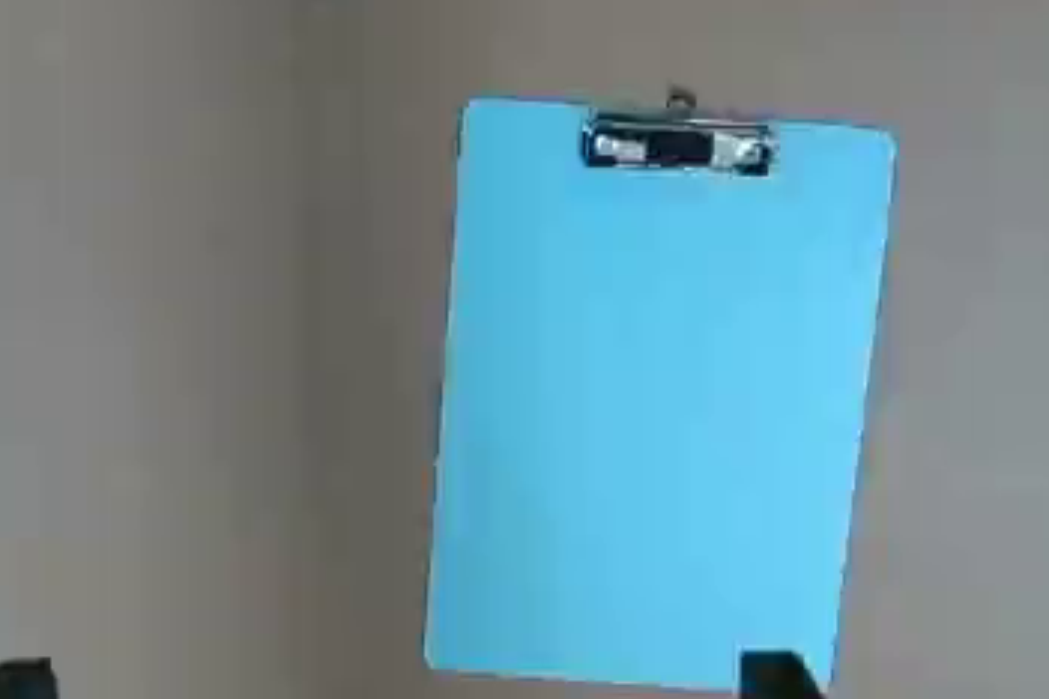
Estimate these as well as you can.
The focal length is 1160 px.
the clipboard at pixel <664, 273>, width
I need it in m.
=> Somewhere near 0.22 metres.
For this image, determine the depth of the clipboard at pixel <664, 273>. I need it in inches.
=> That's 24 inches.
